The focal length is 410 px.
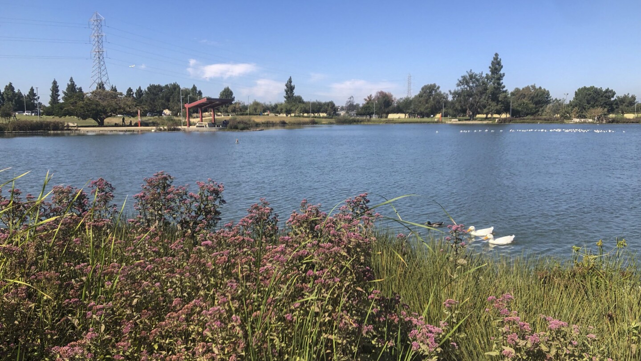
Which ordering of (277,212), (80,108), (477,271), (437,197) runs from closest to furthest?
(477,271) → (277,212) → (437,197) → (80,108)

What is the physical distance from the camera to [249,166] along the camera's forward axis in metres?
22.7

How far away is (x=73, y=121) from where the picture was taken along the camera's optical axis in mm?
79312

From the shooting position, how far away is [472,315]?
3217 mm

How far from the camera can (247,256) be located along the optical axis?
117 inches

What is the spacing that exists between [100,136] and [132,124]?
2626cm

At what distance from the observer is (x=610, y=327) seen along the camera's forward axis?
3.13 meters

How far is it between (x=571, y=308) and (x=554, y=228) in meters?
7.56

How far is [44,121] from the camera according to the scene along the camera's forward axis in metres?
62.9

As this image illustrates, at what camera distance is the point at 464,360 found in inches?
111

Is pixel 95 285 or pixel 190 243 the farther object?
pixel 190 243

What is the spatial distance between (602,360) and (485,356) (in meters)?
0.68

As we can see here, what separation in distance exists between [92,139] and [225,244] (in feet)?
153

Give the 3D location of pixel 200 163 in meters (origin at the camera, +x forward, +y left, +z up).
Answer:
(24.20, 7.02, 1.00)

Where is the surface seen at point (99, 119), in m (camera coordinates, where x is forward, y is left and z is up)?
(68.81, 36.69, 10.18)

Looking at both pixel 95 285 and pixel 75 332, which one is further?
pixel 95 285

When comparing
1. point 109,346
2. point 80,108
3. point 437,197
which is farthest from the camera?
point 80,108

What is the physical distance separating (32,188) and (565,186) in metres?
19.7

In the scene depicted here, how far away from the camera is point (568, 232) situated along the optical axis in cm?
995

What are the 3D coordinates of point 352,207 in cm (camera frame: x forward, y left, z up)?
(509, -39, -33)

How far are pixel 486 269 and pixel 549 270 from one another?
1.47 m

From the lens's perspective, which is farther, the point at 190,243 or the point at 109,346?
the point at 190,243

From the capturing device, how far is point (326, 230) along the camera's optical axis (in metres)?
3.13
